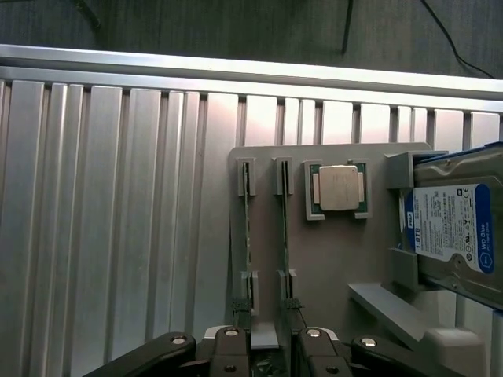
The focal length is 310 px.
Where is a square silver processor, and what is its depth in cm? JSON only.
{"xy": [339, 188], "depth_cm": 29.7}
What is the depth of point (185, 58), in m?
0.317
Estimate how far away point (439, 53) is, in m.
1.239
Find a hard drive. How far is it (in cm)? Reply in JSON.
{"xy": [453, 207], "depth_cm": 22.9}
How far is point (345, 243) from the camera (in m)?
0.310
